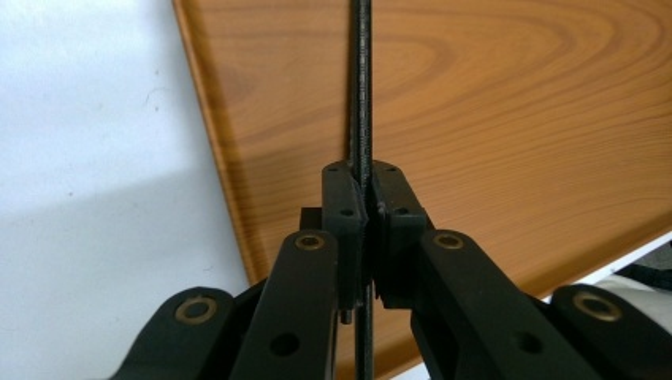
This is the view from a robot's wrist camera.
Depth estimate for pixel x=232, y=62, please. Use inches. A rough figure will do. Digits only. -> 5
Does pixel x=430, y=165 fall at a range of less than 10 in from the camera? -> Yes
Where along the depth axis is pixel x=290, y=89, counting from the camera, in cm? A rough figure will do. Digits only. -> 13
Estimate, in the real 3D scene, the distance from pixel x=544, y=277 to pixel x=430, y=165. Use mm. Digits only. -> 89
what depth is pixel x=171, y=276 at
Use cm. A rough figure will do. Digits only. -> 12
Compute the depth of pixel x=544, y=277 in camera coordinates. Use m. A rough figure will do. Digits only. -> 0.18
